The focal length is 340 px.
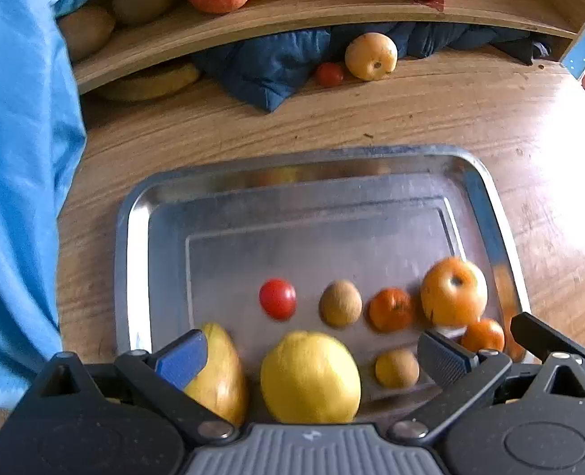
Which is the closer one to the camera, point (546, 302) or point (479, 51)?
point (546, 302)

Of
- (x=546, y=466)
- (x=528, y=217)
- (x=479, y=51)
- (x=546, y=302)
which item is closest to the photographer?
(x=546, y=466)

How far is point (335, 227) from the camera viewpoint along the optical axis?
24.3cm

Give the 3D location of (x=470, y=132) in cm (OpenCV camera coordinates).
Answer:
(17.0, -10.4, 27.8)

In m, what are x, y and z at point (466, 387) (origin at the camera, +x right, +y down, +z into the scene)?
(0.043, 0.037, 0.068)

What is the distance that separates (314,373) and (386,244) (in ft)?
0.388

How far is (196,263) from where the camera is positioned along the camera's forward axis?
233mm

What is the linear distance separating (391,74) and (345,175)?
0.470ft

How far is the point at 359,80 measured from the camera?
29.7 centimetres

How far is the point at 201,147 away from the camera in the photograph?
0.887 ft

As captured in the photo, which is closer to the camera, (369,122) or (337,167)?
(337,167)

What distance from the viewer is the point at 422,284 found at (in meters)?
0.208

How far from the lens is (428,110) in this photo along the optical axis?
11.26 inches

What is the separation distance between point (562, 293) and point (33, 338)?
430mm

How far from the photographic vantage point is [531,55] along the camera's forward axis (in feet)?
1.027

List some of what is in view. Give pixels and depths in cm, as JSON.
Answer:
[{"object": "small tomato", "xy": [330, 74], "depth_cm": 28.1}, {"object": "steel tray", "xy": [162, 211], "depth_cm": 24.5}, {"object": "kiwi", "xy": [340, 304], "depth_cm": 20.4}, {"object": "lemon", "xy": [311, 377], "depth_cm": 15.9}, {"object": "pale apple", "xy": [371, 55], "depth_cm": 26.4}, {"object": "mango", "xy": [225, 372], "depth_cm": 17.0}]

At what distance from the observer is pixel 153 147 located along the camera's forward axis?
27.1 centimetres

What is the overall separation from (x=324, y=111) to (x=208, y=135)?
105 mm
